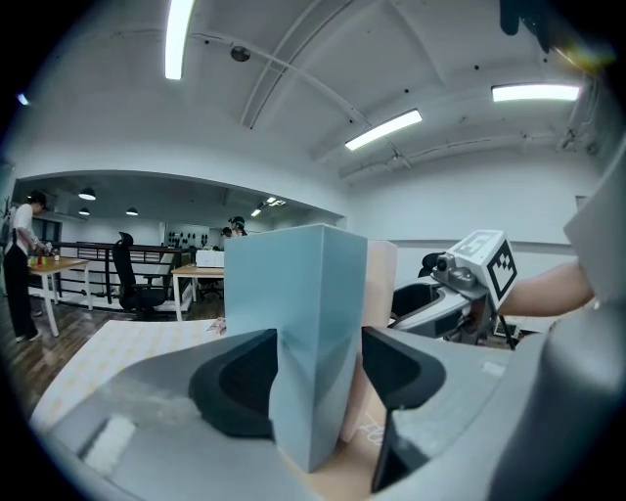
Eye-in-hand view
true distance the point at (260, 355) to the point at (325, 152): 349 cm
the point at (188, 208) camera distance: 430 cm
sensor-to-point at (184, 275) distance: 142 cm
